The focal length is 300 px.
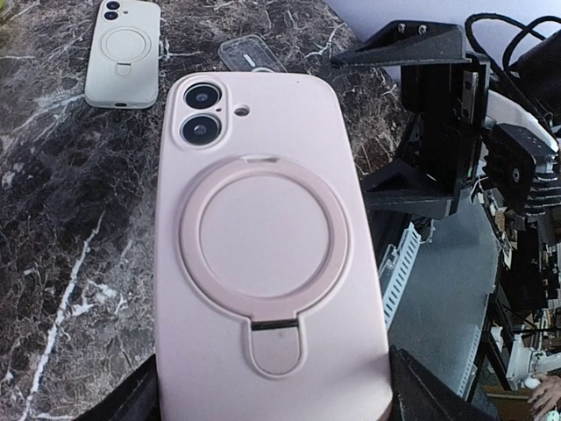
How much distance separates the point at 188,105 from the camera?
0.112m

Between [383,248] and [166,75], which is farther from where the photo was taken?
[383,248]

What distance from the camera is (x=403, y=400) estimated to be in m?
0.075

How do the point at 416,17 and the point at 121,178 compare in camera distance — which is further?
the point at 416,17

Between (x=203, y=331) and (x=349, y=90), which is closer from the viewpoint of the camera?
(x=203, y=331)

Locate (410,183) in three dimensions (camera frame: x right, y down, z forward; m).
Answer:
(0.103, -0.021, 0.210)

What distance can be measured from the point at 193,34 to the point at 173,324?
35.4 centimetres

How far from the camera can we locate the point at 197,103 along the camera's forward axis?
0.113 meters

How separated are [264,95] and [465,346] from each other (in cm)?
68.7

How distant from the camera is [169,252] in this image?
0.300ft

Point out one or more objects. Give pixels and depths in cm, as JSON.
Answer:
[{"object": "phone", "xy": [203, 112], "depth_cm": 11.1}]

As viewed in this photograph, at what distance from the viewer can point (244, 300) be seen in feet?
0.286

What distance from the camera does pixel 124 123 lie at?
0.846ft

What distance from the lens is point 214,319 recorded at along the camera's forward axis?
8.5 cm

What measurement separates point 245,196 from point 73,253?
0.199m

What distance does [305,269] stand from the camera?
9.3cm

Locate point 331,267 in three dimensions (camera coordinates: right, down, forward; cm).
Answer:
(1.9, 1.8, 9.3)

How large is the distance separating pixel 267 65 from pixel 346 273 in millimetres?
354
